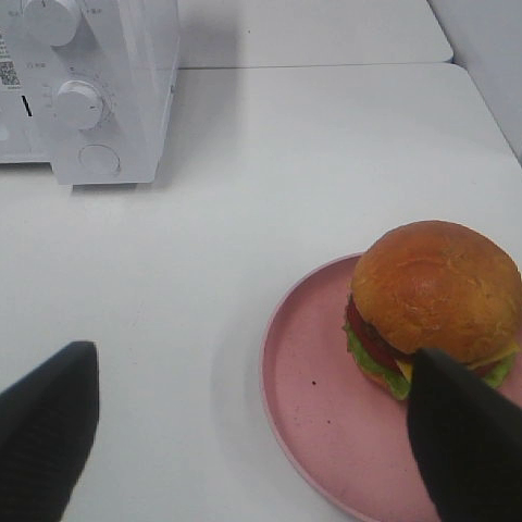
Left/right offset of the burger with respect to the end effector?
[A] right 4.2 inches
[B] left 4.2 inches
-> [A] right 4.2 inches
What's the range from the camera to the burger?
[A] 20.0 inches
[B] 31.5 inches
[C] 12.7 inches
-> [C] 12.7 inches
